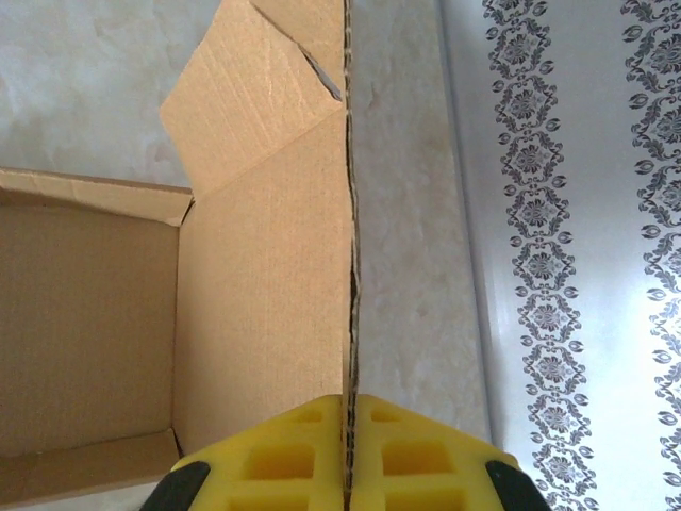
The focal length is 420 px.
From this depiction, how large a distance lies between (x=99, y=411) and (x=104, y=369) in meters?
0.022

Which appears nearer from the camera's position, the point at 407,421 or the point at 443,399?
the point at 407,421

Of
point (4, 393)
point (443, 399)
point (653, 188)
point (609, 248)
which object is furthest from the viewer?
point (443, 399)

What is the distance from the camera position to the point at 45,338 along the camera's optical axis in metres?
0.214

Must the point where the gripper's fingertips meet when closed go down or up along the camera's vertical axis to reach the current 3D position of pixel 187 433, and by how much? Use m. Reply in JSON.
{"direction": "down", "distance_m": 0.062}

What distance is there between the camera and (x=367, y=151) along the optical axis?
409 millimetres

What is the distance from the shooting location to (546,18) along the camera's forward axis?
42.4 centimetres

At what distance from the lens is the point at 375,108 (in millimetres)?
419

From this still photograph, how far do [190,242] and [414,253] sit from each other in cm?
26.1

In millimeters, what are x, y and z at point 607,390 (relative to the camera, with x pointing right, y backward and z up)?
(277, -431, -135)

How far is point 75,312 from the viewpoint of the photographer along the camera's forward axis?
0.223m

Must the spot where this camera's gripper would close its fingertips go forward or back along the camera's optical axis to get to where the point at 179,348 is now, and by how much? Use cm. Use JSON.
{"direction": "forward", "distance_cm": 15.3}

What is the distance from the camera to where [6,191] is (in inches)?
7.77

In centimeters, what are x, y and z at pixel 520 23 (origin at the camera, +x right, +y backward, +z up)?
(19.3, -44.4, 25.3)

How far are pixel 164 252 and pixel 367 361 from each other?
0.223 m

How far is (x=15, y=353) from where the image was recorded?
0.207m

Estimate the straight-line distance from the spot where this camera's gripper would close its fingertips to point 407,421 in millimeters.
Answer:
20

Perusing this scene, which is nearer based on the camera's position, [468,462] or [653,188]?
[468,462]

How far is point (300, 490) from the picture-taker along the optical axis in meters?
0.058

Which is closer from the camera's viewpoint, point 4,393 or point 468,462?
point 468,462

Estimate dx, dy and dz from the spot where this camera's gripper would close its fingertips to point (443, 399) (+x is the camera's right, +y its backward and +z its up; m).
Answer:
(0.113, -0.371, -0.120)

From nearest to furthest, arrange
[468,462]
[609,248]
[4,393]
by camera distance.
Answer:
[468,462] < [4,393] < [609,248]

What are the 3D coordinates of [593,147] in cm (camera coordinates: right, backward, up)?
(24.9, -40.9, 11.1)

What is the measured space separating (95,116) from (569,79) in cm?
42.6

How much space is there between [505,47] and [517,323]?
31.5 centimetres

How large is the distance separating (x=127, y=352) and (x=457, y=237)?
36.8 centimetres

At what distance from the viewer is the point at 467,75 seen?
0.501 meters
